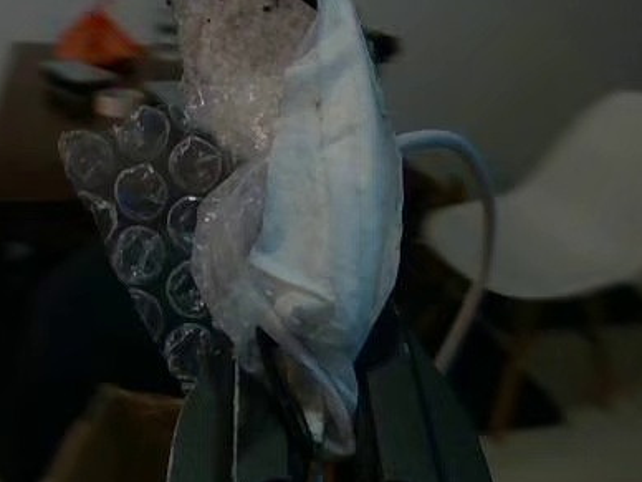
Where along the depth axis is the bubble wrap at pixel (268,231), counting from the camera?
Around 7.5 cm
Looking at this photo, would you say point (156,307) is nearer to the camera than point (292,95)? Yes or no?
No
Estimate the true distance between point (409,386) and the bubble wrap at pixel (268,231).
Around 2.3 cm
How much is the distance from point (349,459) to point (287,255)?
Around 2.3 cm
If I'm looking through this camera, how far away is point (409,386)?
Around 7.6 cm
